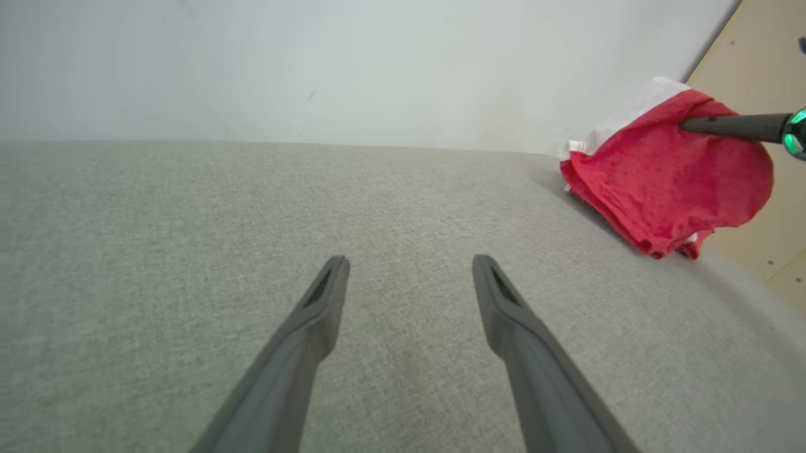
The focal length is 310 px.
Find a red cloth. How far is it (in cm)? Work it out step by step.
Location: (675, 183)
Edges: (633, 121), (712, 232)
Size in pixels = √((712 - 633)² + (232 - 121)²) = 136 px
Real size ≈ 13.0 cm
Depth = focal length · real size / size in pixels = 310 · 13.0 / 136 = 29.6 cm
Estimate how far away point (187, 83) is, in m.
0.378
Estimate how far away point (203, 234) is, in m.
0.152
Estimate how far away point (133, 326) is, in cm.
10.7
